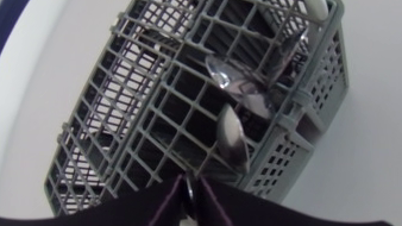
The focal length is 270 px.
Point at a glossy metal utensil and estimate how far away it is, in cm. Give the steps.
Location: (230, 140)
Edge pixels: (232, 107), (232, 167)
Size in the image = 167 − 107 = 60 px
Real size ≈ 2.6 cm
Distance = focal length × real size ÷ size in the image = 270 × 2.6 ÷ 60 = 11.7 cm
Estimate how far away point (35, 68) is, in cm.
59.2
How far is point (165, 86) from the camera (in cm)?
14.7
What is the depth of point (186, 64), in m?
0.144
